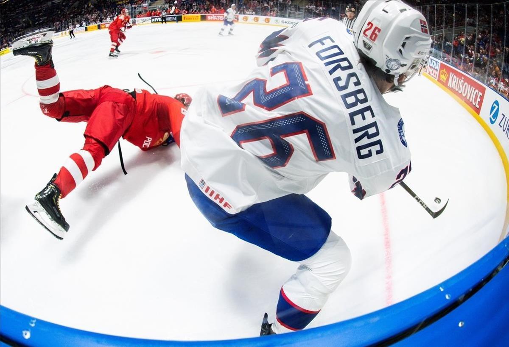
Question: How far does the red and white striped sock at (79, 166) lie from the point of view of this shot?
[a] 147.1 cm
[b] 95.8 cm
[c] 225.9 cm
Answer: [c]

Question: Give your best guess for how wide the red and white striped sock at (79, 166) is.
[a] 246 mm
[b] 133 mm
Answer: [b]

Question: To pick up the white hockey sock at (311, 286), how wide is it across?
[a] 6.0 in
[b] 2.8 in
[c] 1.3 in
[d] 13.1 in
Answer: [a]

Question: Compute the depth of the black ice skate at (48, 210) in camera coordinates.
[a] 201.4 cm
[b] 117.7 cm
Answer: [a]

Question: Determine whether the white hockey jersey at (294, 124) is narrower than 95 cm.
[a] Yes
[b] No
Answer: [a]

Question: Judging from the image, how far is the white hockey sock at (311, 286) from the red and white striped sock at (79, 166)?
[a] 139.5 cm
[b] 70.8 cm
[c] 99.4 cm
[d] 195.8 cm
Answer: [a]

